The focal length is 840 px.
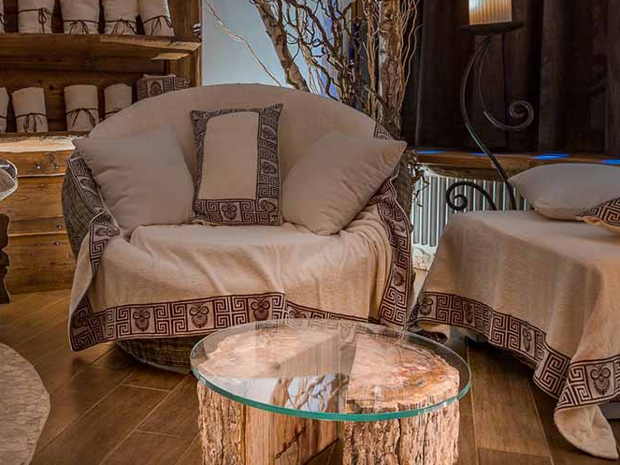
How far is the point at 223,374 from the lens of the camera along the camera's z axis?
1678 mm

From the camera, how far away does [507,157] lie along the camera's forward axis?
3.87m

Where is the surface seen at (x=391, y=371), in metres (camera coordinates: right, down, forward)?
(0.16, 0.28, 1.74)

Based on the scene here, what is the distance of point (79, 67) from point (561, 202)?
2.46 m

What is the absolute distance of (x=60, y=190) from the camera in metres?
3.95

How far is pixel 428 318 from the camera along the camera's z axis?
294 cm

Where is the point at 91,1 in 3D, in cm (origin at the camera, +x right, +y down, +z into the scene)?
(-101, -107, 383)

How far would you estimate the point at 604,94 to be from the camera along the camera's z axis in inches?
145

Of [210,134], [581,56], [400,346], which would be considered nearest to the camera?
[400,346]

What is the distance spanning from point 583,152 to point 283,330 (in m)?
2.17

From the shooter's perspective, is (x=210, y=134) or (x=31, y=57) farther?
(x=31, y=57)

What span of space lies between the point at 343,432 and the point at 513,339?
3.58ft

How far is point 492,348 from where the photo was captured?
305 cm

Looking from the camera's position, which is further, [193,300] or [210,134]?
[210,134]

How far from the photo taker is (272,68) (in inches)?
184

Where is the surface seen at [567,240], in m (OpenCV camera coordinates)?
(0.70, 0.03, 2.46)

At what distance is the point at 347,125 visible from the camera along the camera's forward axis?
3.23 meters

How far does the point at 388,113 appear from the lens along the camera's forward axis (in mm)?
3872

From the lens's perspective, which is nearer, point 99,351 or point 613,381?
point 613,381

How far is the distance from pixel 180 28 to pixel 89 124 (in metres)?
0.78

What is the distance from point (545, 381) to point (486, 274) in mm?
531

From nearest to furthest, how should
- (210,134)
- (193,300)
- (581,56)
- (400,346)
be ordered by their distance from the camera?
1. (400,346)
2. (193,300)
3. (210,134)
4. (581,56)

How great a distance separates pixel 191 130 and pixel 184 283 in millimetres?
905
